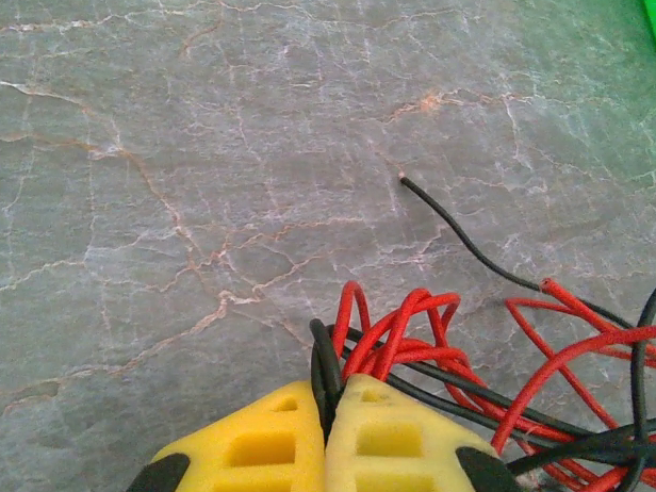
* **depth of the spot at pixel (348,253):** 173 millimetres.
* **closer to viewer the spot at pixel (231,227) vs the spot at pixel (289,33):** The spot at pixel (231,227).
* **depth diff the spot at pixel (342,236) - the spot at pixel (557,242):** -56 millimetres.
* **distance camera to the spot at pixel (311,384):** 88 millimetres.
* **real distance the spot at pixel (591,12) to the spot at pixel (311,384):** 402 millimetres.
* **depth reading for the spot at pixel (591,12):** 341 millimetres.
